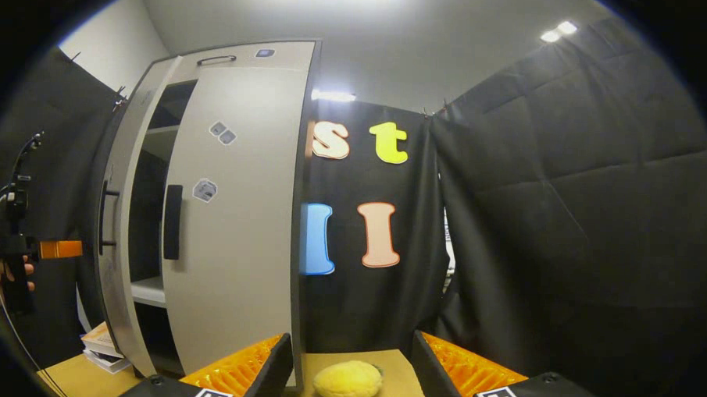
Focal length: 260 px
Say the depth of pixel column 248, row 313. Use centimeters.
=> about 38.8cm
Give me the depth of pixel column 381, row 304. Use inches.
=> about 37.0in
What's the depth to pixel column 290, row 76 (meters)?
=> about 0.504m
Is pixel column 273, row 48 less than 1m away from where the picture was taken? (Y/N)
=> Y
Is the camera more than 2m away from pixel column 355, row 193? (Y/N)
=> N
